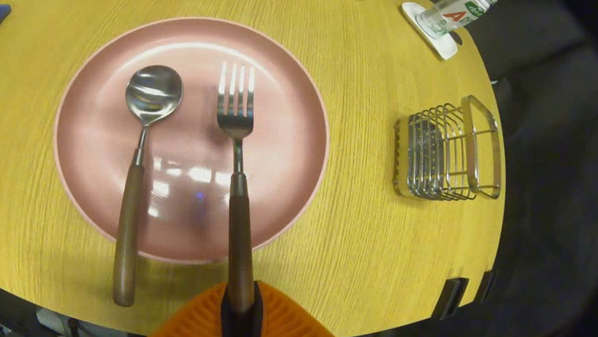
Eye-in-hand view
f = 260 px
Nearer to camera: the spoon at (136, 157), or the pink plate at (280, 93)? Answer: The spoon.
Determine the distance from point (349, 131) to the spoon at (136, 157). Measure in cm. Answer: About 20.0 cm.
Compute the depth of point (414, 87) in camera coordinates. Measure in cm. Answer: About 33.8 cm.
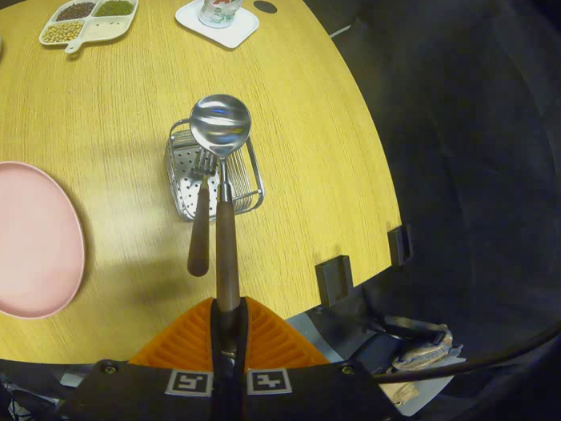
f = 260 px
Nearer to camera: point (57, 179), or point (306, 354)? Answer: Point (306, 354).
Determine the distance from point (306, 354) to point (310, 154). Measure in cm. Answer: About 36.5 cm.
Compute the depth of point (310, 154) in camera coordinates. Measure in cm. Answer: About 41.2 cm.
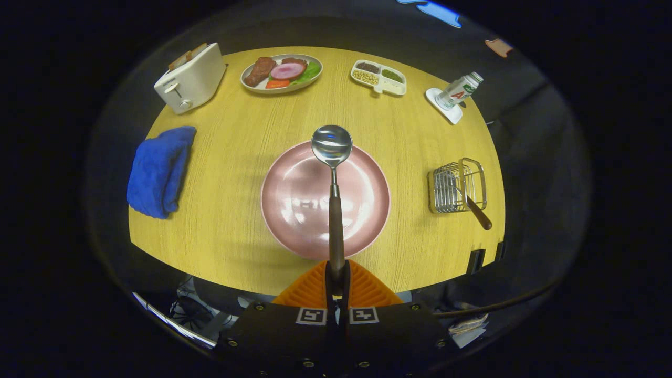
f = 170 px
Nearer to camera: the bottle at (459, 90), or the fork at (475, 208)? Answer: The fork.
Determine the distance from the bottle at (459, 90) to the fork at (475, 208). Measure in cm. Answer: About 39.8 cm.
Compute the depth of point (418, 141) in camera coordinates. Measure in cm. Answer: About 35.6 cm.
